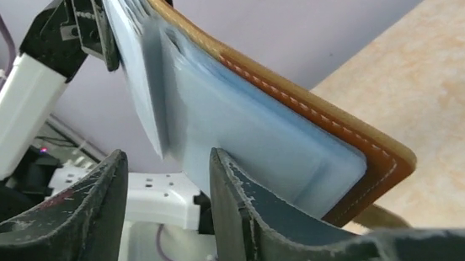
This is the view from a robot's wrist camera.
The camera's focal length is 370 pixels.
### How far the fingers are from the leather located at (390,157)? Reply in plain English.
Right now, the leather located at (390,157) is 7.9 centimeters from the gripper tips.

